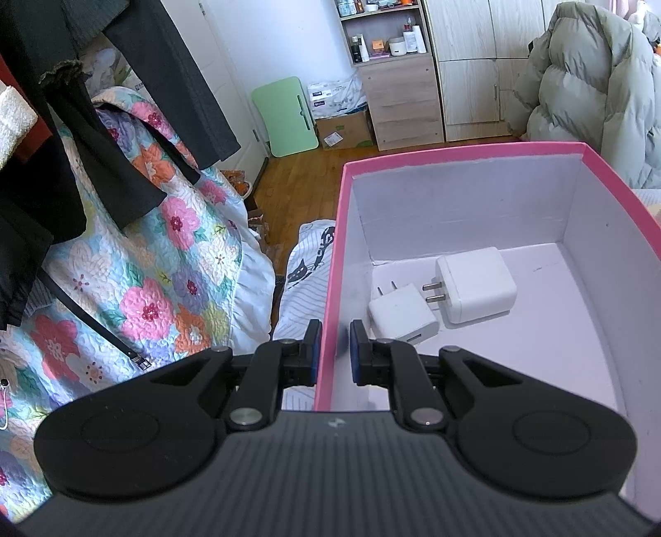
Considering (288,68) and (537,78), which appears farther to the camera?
(288,68)

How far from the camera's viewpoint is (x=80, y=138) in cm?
52.2

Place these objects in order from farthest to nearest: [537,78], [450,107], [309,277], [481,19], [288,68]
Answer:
[288,68] > [450,107] > [481,19] > [537,78] > [309,277]

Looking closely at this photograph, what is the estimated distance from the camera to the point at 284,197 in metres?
1.84

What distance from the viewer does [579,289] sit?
0.20 meters

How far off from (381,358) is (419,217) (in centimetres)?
16.1

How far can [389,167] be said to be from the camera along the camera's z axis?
206 mm

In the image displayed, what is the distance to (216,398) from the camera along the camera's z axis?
72 mm

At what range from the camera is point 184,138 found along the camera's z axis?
75.0cm

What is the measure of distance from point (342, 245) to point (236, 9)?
221.1 cm

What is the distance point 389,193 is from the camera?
0.22 m

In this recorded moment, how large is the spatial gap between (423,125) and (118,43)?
172.2cm

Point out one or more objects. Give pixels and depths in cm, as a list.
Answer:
- pink box (474,152): 19.0 cm
- chargers (445,298): 22.3 cm
- floral quilt (157,264): 74.4 cm

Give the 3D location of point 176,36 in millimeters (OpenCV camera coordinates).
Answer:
(-395, -565, 556)

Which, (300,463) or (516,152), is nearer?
(300,463)

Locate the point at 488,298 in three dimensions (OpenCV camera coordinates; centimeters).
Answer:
(11.3, 3.0, 19.7)

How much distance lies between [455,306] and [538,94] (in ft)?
3.72

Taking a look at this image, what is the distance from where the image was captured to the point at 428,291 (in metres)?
0.25
